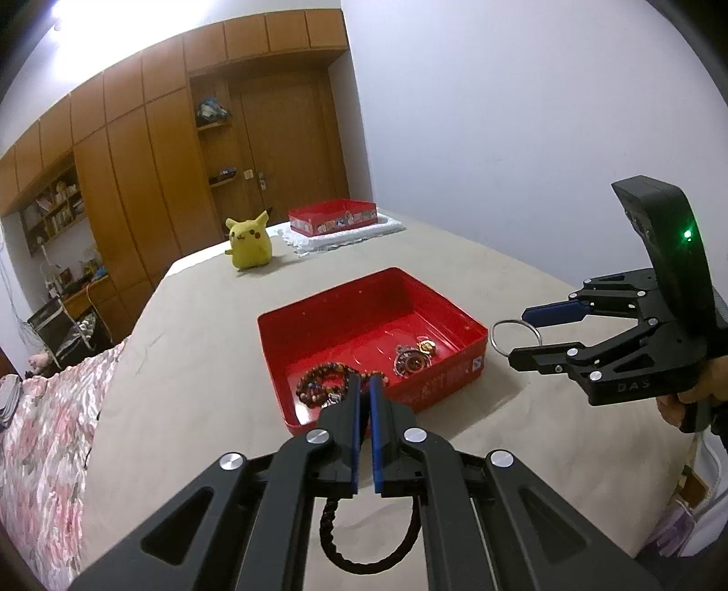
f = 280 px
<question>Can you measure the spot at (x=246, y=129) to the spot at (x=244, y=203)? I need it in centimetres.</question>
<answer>I'd say 78.5 cm.</answer>
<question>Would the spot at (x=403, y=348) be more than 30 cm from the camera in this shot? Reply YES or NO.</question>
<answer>YES</answer>
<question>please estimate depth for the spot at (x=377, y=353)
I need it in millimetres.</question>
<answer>403 mm.</answer>
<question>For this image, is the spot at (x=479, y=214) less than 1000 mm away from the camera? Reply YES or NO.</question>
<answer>NO</answer>
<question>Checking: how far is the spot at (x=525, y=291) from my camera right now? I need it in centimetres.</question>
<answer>About 48.2 cm.</answer>
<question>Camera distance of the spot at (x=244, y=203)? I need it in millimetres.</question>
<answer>Estimated at 2140 mm.</answer>
